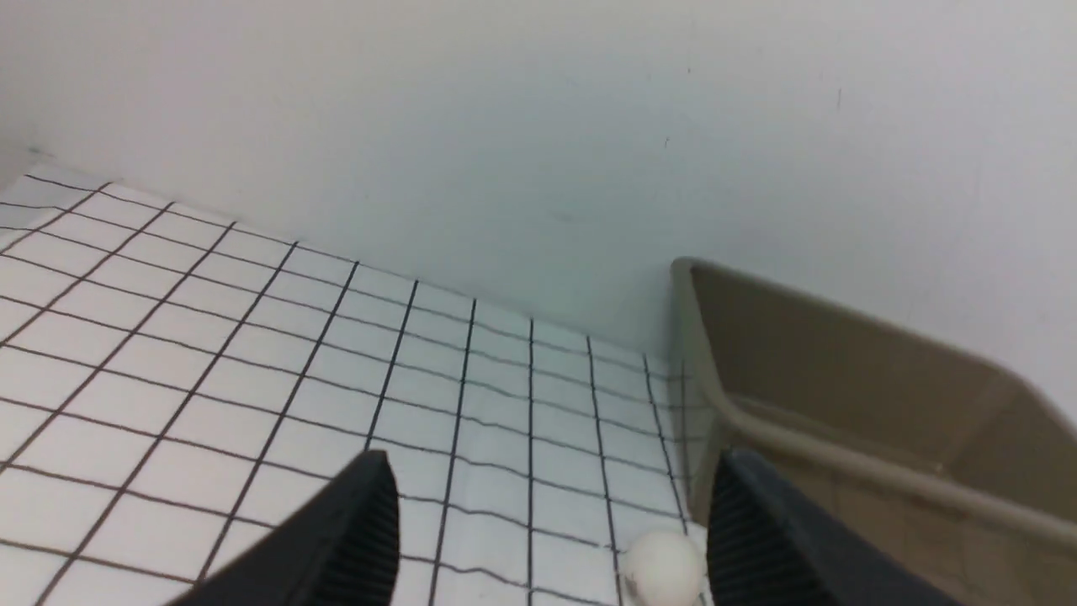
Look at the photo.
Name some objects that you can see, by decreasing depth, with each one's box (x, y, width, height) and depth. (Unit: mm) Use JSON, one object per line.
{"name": "brown box", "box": [670, 258, 407, 348], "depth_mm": 623}
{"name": "white ball", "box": [623, 531, 82, 75], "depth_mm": 381}

